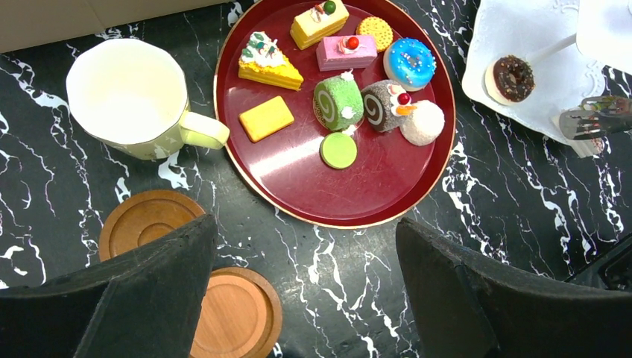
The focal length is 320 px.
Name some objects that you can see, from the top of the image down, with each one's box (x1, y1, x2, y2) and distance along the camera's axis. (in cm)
red round tray: [214, 0, 455, 228], 40.9 cm
yellow cake slice: [290, 0, 349, 50], 37.0 cm
white plate: [462, 0, 605, 144], 48.3 cm
yellow cake slice: [238, 31, 303, 90], 34.3 cm
pink cake: [316, 35, 377, 72], 37.6 cm
blue donut: [384, 38, 436, 91], 39.9 cm
pale yellow mug: [66, 39, 230, 160], 24.0 cm
chocolate donut: [485, 55, 535, 106], 44.5 cm
green cake roll: [314, 71, 364, 131], 34.9 cm
brown cake roll: [361, 80, 416, 132], 36.4 cm
yellow rectangular biscuit: [239, 96, 294, 142], 36.9 cm
green macaron: [320, 132, 358, 169], 38.6 cm
round wooden coaster: [99, 190, 204, 262], 32.8 cm
round wooden coaster: [191, 268, 282, 358], 33.3 cm

